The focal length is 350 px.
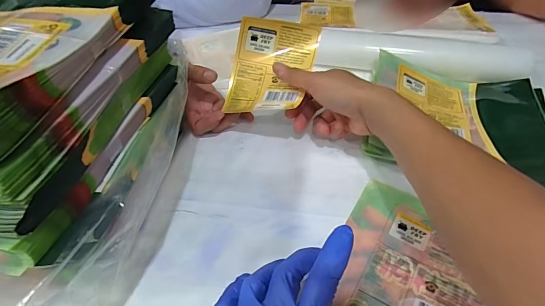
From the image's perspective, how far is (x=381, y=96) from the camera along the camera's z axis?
0.33m

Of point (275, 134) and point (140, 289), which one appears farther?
point (275, 134)

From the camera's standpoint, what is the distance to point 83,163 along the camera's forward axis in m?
0.26

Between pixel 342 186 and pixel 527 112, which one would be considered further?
pixel 527 112

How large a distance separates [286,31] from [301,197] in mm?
212

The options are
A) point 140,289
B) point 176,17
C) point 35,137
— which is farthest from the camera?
point 176,17

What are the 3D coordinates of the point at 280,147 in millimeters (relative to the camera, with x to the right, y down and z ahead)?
(10, -7, 438)

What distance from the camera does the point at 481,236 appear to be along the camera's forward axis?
0.740 ft

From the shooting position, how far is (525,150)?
1.403 ft

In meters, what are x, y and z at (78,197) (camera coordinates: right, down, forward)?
(-0.144, 0.033, 0.259)

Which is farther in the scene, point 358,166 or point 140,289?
point 358,166

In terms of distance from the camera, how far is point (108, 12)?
28.0 centimetres

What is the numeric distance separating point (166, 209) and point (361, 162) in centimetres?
23.0

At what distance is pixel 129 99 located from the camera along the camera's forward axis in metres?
0.31

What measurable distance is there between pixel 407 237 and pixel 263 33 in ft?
0.96

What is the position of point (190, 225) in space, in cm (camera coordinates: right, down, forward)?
(-8.3, 7.3, 35.1)

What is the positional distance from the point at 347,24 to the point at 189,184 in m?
0.44

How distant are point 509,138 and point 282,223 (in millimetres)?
314

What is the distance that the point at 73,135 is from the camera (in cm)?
24.1

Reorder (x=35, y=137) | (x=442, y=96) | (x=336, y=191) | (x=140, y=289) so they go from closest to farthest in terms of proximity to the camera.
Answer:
(x=35, y=137), (x=140, y=289), (x=336, y=191), (x=442, y=96)

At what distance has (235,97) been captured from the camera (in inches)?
17.45

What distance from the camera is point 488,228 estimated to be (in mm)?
222

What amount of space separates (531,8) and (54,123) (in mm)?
836
